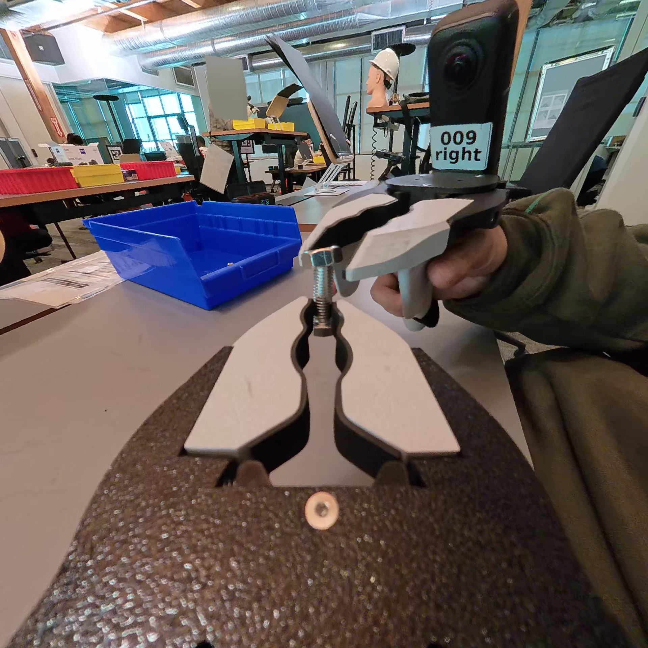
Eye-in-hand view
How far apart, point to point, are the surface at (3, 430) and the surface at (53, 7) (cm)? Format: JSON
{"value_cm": 621.7}
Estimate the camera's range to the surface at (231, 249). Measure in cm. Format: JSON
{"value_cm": 58.0}
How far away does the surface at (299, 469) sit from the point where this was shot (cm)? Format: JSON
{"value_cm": 18.2}
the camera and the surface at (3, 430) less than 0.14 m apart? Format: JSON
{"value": false}
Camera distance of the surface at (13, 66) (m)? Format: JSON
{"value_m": 4.956}
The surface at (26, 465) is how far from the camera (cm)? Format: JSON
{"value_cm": 19.3}
